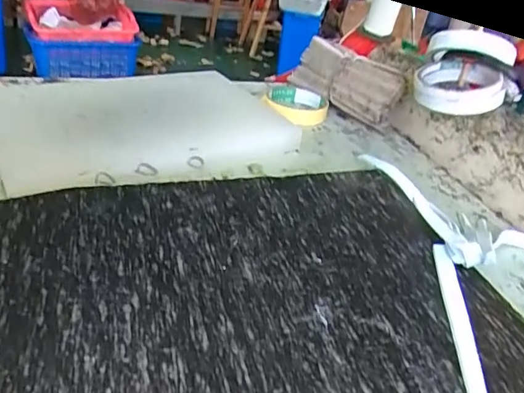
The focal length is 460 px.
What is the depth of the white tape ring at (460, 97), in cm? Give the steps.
Endpoints: (413, 84), (506, 90)
Physical size ≈ 10.0 cm
Apparent size = √((506 − 413)² + (90 − 84)²) = 93 px
Distance = focal length × physical size / apparent size = 460 × 10.0 / 93 = 49.5 cm
